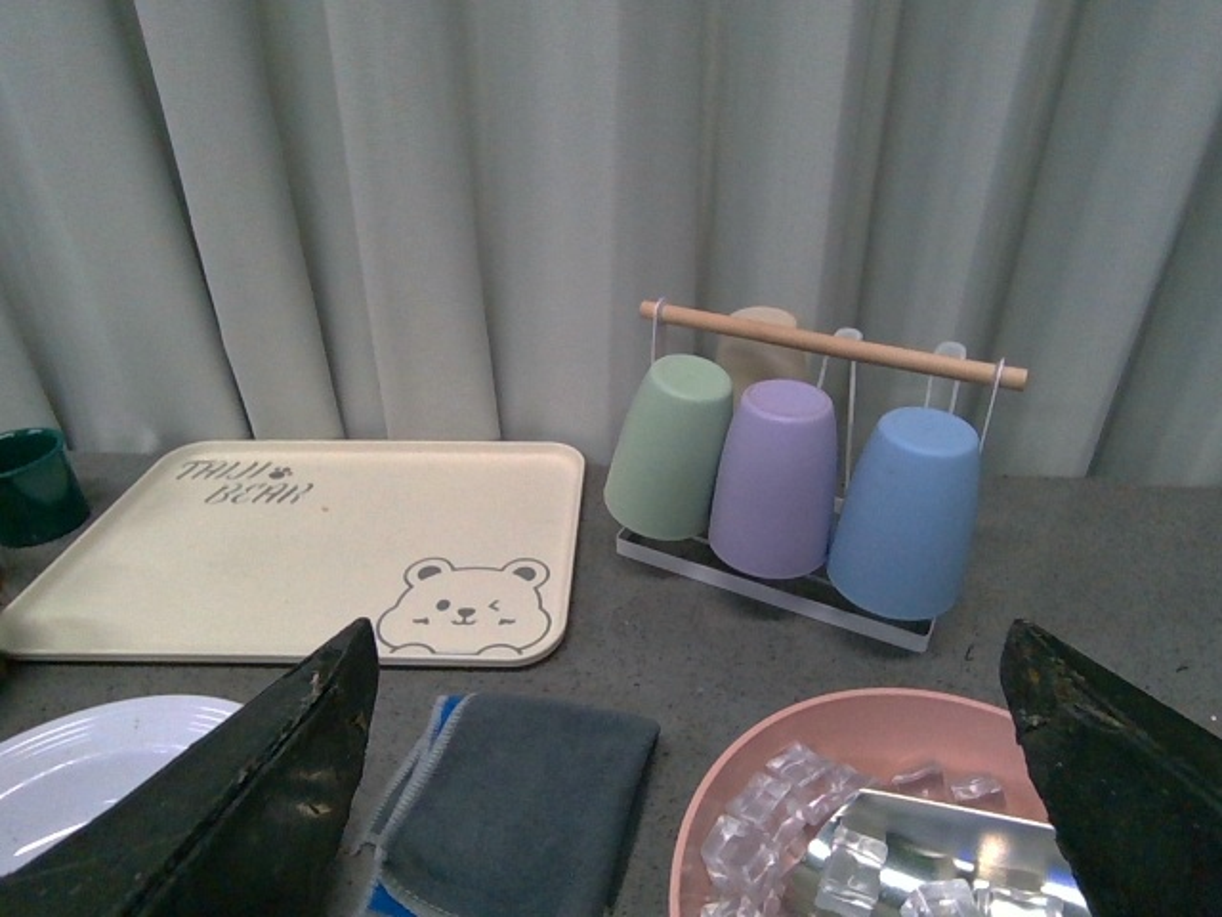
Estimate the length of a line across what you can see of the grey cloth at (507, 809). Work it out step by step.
Physical span ~ 12.4 cm
Edge pixels: (388, 798), (635, 821)
Span in the image = sqrt((635 - 388)**2 + (821 - 798)**2) = 248 px
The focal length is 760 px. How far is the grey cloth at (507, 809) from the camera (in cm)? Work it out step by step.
Depth = focal length * physical span / span in the image = 760 * 12.4 / 248 = 38.0 cm
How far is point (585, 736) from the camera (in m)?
0.40
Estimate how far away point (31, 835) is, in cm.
37.0
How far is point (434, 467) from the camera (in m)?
0.69
